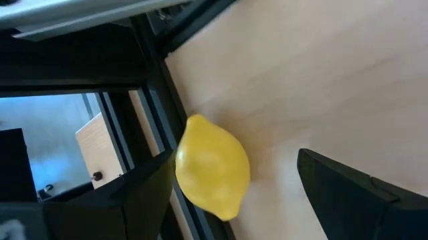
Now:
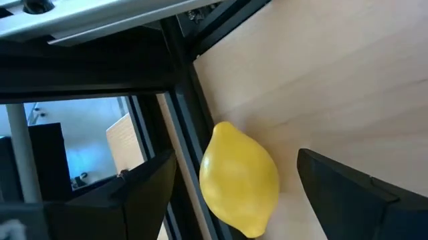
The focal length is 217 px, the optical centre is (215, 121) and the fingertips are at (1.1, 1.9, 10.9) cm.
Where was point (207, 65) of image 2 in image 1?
[179, 61]
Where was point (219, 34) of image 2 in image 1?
[189, 32]
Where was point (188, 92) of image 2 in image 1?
[161, 88]
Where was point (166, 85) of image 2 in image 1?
[139, 81]
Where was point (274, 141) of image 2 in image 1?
[245, 130]
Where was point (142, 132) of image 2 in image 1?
[116, 132]
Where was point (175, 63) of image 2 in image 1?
[147, 60]
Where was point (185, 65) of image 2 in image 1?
[157, 62]
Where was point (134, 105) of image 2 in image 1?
[106, 103]
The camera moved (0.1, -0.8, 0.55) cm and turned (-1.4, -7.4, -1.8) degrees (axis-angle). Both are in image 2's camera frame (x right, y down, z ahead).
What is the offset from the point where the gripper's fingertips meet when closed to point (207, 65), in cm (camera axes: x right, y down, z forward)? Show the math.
In image 1: (179, 61)
Lens distortion: small
Without the rotation = (179, 61) rotated by (1.4, 7.4, 1.8) degrees = (209, 55)
Shift in y = 55 − 65 = -10 px
Pixels from centre = 55 − 121 = -66 px
Depth = (focal length × move down − pixels from centre × move ahead) / shift = (217 × (-0.8) − (-66) × 0.55) / (-10) = (-173.6 − (-36.3)) / (-10) = -137.3 / (-10) = 13.7 cm
Right of the camera = (x − centre x) × depth / focal length = (207 − 215) × 13.7 / 217 = -0.5 cm
Down from the camera = (y − centre y) × depth / focal length = (65 − 121) × 13.7 / 217 = -3.5 cm
From the fingertips = (right, down, depth) − fingertips = (-0.5, -3.5, 13.7) − (1.1, 1.9, 10.9) = (-1.6, -5.4, 2.8) cm
Between the fingers? no
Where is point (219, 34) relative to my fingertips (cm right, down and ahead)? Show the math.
In image 1: (189, 32)
Lens distortion: small
Without the rotation = (189, 32) rotated by (1.4, 7.4, 1.8) degrees = (220, 26)
Shift in y = 26 − 34 = -8 px, too small to triangulate
Estimated depth ≈ 13.5 cm
Right of the camera = (x − centre x) × depth / focal length = (219 − 215) × 13.5 / 217 = 0.2 cm
Down from the camera = (y − centre y) × depth / focal length = (34 − 121) × 13.5 / 217 = -5.4 cm
From the fingertips = (right, down, depth) − fingertips = (0.2, -5.4, 13.5) − (1.1, 1.9, 10.9) = (-0.9, -7.3, 2.6) cm
Between the fingers? no
